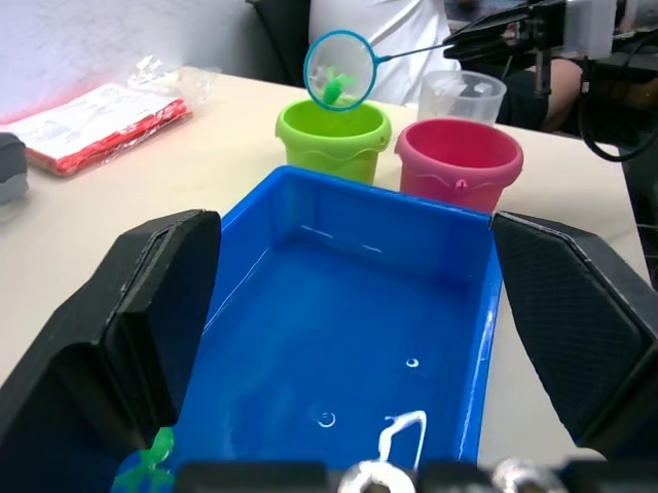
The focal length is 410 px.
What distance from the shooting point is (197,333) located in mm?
80

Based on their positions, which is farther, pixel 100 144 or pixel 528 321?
pixel 100 144

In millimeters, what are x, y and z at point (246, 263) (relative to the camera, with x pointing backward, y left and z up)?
(-323, 64, -15)

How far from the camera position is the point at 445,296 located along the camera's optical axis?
1.084 ft

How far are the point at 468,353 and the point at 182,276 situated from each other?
180 millimetres

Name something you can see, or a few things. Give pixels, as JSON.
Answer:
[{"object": "clear cup", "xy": [461, 95]}]

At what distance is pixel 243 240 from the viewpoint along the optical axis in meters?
0.307

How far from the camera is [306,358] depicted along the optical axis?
0.279m

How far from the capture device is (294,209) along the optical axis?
0.359m

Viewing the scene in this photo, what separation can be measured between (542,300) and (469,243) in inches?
9.92

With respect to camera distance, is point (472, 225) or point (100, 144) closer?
point (472, 225)

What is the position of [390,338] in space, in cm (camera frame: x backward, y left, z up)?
(-29.2, -4.6, -6.8)

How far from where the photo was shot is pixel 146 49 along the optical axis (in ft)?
2.328

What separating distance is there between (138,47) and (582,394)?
0.816m

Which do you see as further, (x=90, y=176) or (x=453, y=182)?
(x=90, y=176)

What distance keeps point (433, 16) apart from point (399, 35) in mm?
84

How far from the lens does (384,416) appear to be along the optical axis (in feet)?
0.801

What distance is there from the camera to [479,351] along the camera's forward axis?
0.211 m
